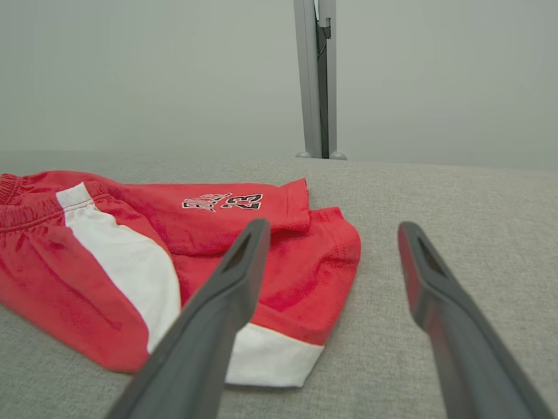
closer: the point at 127,344 or the point at 475,344: point at 475,344
range the point at 475,344 to the point at 290,126 (centimetres): 67.2
estimated 3D distance, the point at 83,91 to the point at 78,58 (centimetres): 7.0
sensor-to-point at 219,122 distance (centimetres): 74.3
camera depth of the point at 290,126 (centimetres): 70.0
the point at 78,58 z-depth (centimetres): 76.1
line length the point at 219,122 to the point at 64,387 (centimetres): 62.3
the point at 83,91 range from camera (centimetres): 80.0
